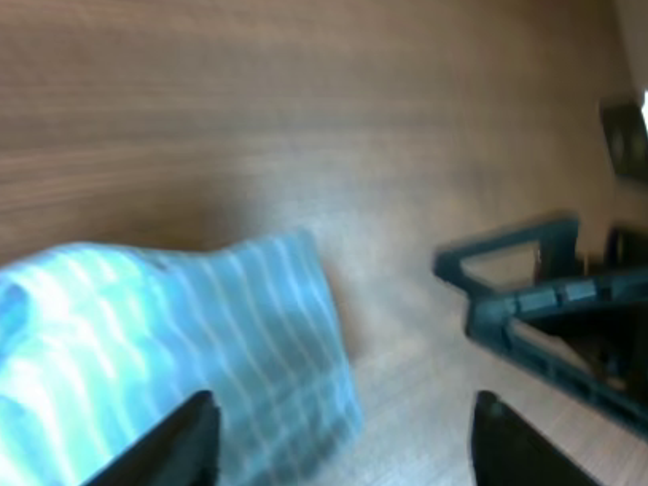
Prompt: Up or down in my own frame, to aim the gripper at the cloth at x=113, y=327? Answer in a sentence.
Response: To aim directly at the cloth at x=113, y=327, the end effector must shift, in its own frame, down.

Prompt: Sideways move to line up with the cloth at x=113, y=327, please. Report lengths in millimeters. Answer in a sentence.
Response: Compared with the fingertips, the cloth at x=113, y=327 sits off to the side by 77 mm to the left.

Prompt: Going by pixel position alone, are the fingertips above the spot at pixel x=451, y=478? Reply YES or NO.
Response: YES.

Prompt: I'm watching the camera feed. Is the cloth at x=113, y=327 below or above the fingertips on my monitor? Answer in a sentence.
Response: In the picture, the cloth at x=113, y=327 is above the fingertips.

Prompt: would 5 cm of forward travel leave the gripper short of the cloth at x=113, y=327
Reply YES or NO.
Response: YES

